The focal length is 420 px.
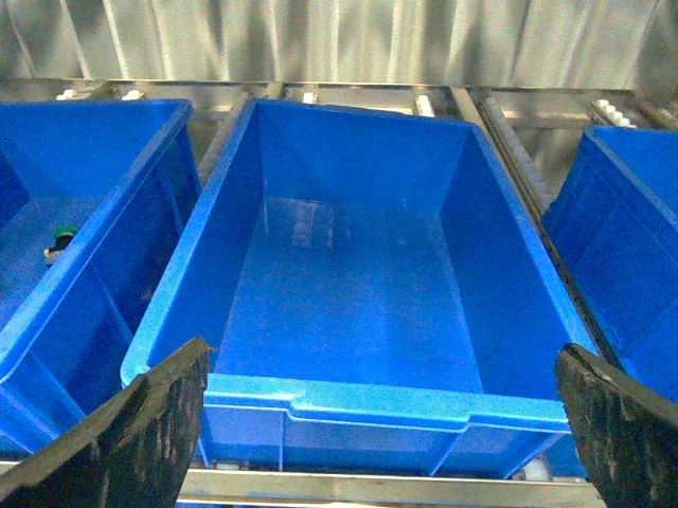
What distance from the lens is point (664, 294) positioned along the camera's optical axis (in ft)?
1.444

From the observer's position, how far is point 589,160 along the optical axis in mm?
576

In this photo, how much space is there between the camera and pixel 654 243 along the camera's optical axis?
0.456 metres

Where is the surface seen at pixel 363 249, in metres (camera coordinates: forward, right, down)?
(0.660, 0.040, -0.017)

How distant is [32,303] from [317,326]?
0.307 m

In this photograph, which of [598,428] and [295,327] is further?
[295,327]

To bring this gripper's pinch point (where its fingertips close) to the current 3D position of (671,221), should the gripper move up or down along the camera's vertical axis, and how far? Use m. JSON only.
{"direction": "up", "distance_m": 0.063}

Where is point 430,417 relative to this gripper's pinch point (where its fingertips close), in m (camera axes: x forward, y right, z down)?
(0.169, 0.050, 0.080)

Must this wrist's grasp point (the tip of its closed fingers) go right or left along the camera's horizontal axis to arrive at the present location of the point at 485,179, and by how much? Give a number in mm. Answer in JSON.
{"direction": "right", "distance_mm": 190}

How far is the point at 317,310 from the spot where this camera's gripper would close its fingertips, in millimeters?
459

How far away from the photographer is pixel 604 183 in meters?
0.547

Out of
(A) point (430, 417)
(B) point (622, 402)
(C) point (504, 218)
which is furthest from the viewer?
(C) point (504, 218)

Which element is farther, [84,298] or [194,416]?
[84,298]

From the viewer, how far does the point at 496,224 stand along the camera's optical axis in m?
0.513

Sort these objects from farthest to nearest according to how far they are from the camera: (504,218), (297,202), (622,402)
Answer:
(297,202)
(504,218)
(622,402)

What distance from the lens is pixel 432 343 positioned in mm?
529

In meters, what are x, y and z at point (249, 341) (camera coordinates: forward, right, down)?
(0.508, -0.107, 0.097)

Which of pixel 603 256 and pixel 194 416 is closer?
pixel 194 416

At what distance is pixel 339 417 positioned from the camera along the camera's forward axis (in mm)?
274

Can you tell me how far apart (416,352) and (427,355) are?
0.51 inches

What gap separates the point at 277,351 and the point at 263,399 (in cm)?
22.7

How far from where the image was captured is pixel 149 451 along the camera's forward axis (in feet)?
0.251

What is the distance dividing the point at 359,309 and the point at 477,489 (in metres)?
0.256

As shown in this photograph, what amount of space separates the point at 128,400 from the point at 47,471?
0.017 meters

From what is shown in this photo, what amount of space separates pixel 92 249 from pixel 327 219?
0.401 metres

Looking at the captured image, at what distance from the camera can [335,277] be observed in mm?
606

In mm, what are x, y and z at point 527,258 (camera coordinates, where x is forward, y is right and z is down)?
(424, 190, -2)
